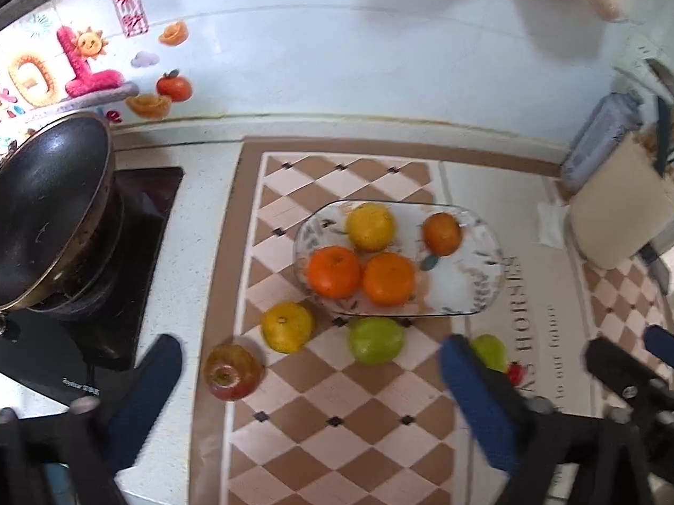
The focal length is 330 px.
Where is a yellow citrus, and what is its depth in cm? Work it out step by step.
Position in the image: (287, 327)
Opposite edges: (264, 339), (312, 315)
Span in pixels = sqrt((312 - 264)^2 + (339 - 315)^2) = 54 px
Physical span: about 5.8 cm
Depth = focal length * physical span / span in pixels = 330 * 5.8 / 54 = 35.4 cm
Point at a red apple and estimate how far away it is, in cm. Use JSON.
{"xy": [234, 372], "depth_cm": 30.4}
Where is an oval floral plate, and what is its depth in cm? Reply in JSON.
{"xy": [483, 286], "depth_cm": 38.1}
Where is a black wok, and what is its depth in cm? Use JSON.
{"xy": [37, 222], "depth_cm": 38.4}
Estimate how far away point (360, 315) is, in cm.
36.0
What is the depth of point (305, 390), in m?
0.34
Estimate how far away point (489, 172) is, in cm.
49.2
